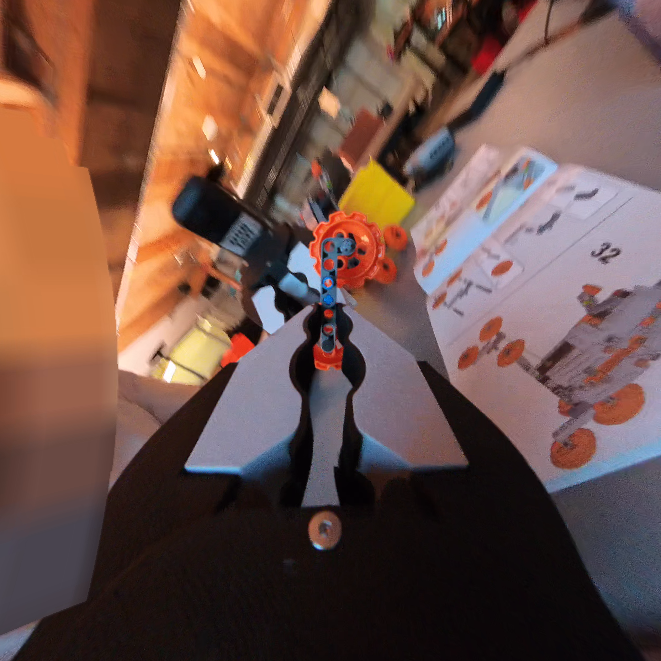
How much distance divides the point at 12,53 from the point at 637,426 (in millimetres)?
3962

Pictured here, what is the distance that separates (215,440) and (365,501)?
146 millimetres

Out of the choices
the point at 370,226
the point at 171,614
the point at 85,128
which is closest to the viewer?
the point at 171,614

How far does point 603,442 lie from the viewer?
0.319 ft

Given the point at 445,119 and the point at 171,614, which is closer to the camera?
the point at 171,614

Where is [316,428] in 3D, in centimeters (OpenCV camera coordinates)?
(-1.7, 11.8, 34.4)

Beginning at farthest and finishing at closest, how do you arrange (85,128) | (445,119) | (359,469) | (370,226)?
(85,128) → (445,119) → (370,226) → (359,469)

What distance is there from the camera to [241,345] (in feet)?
9.996

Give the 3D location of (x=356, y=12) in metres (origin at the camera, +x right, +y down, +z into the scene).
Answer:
(0.443, -5.447, 4.905)

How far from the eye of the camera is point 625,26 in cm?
21.6

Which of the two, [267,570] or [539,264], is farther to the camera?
[539,264]

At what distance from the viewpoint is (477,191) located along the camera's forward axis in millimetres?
264

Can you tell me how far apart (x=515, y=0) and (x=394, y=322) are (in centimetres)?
402.3

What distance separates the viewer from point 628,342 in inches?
4.16

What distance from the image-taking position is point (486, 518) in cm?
5.5

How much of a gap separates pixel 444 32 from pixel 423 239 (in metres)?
4.641

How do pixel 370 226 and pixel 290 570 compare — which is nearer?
pixel 290 570

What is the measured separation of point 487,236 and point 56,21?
142.05 inches

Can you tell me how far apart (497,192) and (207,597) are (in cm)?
27.9

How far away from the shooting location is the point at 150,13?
7.933 feet

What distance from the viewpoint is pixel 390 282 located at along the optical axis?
0.383 m

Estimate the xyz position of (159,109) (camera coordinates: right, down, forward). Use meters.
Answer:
(-1.834, -2.375, 3.072)

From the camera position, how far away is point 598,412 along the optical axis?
102 millimetres
